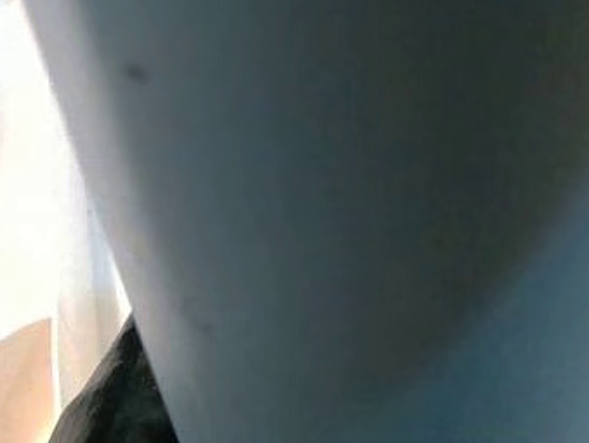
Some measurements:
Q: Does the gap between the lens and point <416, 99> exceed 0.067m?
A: nope
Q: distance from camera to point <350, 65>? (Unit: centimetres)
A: 4.0cm
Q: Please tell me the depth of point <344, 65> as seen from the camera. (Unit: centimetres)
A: 4.0cm
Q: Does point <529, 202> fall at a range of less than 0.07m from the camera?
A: yep
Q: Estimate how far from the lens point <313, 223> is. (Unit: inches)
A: 1.8in
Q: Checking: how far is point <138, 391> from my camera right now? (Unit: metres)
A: 0.065m
